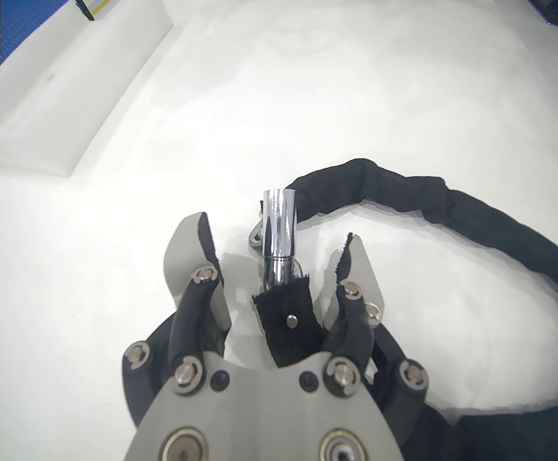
The range from the camera to the spot at pixel (444, 333) is 11.3 centimeters.
The camera sees the spot at pixel (100, 118) at a depth of 20.3 centimeters.
The distance from the camera to the spot at pixel (170, 136) is 18.9 centimeters.
The spot at pixel (232, 49) is at a depth of 22.6 centimeters.
